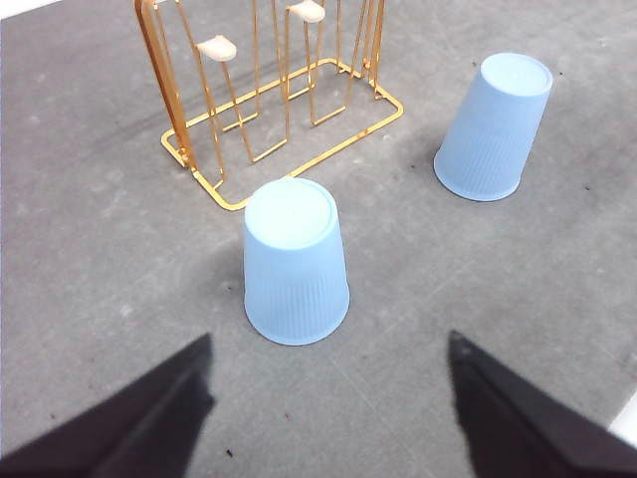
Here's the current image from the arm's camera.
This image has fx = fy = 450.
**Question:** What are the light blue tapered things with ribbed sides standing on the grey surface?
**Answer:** Upside-down cups

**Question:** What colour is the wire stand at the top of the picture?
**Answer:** The wire stand is a golden orange colour.

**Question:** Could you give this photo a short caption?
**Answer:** Two items stand near a wire rack on a grey surface, seen from a gripper's camera.

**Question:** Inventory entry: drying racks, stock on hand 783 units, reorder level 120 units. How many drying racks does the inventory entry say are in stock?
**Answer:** The entry lists 783 units in stock.

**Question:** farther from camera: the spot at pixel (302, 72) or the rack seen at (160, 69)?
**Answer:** spot at pixel (302, 72)

